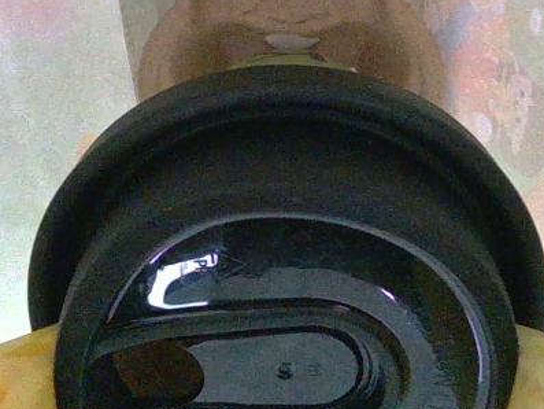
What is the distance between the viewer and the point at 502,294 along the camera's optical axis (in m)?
0.07

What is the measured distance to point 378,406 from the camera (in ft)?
0.27

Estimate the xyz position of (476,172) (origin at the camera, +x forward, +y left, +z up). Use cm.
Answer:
(7.9, -3.0, 0.5)

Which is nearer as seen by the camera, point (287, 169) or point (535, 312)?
point (287, 169)

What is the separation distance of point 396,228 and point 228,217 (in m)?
0.02

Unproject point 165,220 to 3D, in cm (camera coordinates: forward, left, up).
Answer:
(6.8, 1.3, -0.2)

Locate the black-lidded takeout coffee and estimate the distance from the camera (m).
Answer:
(285, 261), 0.072 m

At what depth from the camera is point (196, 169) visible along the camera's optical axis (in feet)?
0.24

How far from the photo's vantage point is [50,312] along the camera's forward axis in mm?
93

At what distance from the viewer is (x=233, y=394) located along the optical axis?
8.4 cm

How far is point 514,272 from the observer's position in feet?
0.29

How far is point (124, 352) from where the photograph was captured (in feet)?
0.26

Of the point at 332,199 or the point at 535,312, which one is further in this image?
the point at 535,312

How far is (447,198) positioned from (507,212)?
0.01 metres

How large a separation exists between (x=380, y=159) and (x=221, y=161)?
2.2 centimetres

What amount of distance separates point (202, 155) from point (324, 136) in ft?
0.06

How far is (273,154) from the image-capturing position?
2.82 inches

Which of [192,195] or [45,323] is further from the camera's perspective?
[45,323]
